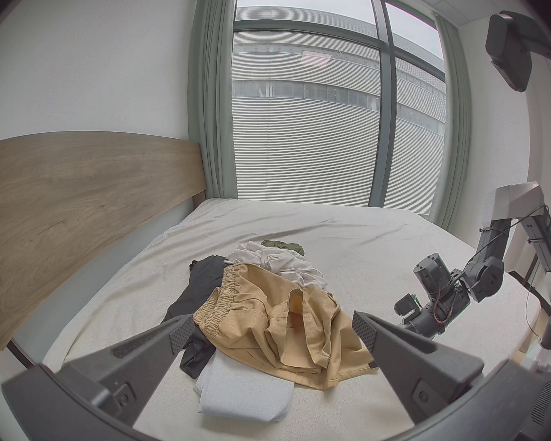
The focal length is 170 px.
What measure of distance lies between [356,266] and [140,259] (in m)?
0.816

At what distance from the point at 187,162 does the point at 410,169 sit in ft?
6.529

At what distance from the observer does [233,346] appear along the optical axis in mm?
246

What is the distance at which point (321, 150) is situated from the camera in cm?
144.4

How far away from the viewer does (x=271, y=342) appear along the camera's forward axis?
252 millimetres

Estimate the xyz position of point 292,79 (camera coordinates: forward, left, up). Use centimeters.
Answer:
(122.9, -15.9, 123.3)

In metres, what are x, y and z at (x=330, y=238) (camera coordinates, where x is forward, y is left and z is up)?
(0.792, -0.267, -0.083)

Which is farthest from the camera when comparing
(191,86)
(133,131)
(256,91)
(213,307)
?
(256,91)

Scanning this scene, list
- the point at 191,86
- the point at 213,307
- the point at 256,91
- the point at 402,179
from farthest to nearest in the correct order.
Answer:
1. the point at 402,179
2. the point at 256,91
3. the point at 191,86
4. the point at 213,307

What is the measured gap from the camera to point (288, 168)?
1481 millimetres

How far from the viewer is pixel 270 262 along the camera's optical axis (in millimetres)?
480

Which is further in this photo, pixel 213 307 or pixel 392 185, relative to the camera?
pixel 392 185

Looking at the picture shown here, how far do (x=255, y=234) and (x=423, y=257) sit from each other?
2.653 feet

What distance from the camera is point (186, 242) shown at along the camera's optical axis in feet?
2.188

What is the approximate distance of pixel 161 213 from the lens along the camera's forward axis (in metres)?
0.758

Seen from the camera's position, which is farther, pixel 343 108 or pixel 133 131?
pixel 343 108

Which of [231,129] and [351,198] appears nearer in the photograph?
[231,129]

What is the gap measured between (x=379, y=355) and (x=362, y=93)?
6.254ft

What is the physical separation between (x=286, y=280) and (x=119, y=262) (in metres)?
0.623

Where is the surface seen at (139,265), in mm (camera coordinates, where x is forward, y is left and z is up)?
(482, 485, -156)

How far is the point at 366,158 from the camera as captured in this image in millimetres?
1480

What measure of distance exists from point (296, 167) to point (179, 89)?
113.5 centimetres

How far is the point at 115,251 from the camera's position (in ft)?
1.540
